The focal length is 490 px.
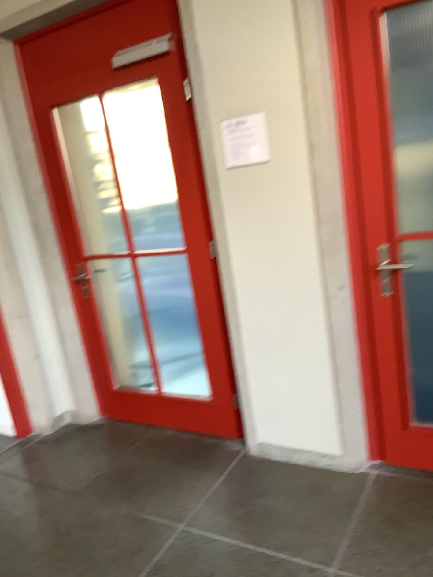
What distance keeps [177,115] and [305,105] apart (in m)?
0.70

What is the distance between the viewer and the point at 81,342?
3152 millimetres

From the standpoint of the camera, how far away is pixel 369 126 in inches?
77.7

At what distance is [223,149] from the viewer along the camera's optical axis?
226 cm

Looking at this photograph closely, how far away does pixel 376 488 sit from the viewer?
2230 mm

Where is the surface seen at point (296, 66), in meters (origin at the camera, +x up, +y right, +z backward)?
(0.90, 0.33, -2.00)

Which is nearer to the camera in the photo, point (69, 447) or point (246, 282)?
point (246, 282)

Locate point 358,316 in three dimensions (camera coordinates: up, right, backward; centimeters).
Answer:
(-13, 64, -221)

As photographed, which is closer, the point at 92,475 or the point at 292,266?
the point at 292,266

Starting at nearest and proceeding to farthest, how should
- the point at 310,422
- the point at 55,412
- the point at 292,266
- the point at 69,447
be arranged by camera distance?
the point at 292,266 → the point at 310,422 → the point at 69,447 → the point at 55,412

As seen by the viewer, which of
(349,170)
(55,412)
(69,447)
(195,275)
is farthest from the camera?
(55,412)

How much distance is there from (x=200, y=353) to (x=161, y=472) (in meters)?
0.66

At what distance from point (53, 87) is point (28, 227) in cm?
86

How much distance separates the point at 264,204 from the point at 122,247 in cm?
128

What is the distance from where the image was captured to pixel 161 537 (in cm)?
214

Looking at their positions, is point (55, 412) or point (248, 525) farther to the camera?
point (55, 412)

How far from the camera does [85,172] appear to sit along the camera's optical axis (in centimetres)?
316

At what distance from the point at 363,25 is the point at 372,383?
4.96ft

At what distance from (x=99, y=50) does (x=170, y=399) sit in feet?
6.50

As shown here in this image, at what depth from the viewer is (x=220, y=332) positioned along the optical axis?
2658 mm

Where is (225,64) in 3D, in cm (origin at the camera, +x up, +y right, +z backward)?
(98, 4, -215)

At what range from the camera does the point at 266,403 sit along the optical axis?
255cm

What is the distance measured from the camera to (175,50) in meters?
2.33
